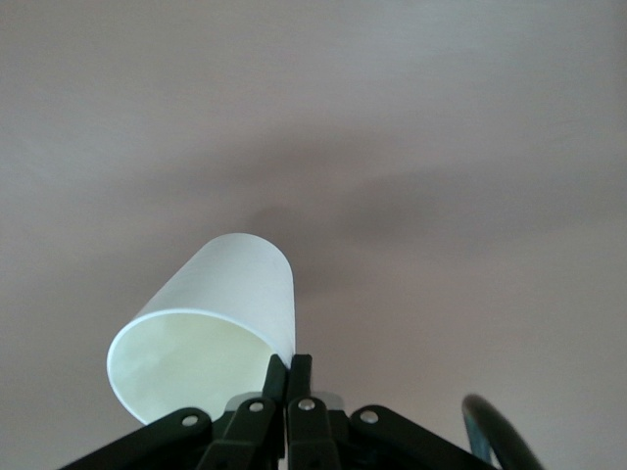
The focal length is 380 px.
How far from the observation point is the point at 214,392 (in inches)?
7.04

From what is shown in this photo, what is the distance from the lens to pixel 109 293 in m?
0.36

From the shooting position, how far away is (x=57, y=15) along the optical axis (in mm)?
281

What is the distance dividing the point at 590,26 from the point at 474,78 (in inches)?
2.95

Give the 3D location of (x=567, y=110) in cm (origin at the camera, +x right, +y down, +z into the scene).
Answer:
(17.7, -8.9, 26.4)

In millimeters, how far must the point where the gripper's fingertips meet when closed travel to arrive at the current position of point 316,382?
226

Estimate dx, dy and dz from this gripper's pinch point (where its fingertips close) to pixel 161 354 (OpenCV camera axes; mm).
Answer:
(-60, -5, 9)

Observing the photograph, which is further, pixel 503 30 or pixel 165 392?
pixel 503 30

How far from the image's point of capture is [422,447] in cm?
9.5

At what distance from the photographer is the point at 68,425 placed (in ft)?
1.44

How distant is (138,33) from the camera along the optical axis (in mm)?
279

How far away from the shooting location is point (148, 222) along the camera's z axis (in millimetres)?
333

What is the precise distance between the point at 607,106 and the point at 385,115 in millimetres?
152

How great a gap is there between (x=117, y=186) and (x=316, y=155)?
0.17m

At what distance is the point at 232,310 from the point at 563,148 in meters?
0.27

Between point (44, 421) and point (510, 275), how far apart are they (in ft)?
1.74

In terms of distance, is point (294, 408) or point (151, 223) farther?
point (151, 223)

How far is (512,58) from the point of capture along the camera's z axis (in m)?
0.26

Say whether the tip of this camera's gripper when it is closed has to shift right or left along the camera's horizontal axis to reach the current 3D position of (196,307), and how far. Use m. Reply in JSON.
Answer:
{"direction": "left", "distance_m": 0.032}

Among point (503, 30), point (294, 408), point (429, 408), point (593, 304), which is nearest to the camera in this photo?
point (294, 408)

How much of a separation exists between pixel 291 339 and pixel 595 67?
0.27 metres

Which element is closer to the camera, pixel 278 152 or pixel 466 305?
pixel 278 152

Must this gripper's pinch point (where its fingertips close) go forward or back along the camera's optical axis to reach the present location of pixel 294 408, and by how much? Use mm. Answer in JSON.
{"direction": "back", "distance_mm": 49}

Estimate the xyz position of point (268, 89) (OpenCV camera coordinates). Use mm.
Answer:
(-35, -110, 282)

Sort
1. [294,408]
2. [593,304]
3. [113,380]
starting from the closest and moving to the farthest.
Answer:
[294,408]
[113,380]
[593,304]

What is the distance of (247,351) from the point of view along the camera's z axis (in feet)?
0.65

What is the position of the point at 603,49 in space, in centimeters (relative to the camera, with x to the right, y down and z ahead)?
(19.1, -12.4, 24.9)
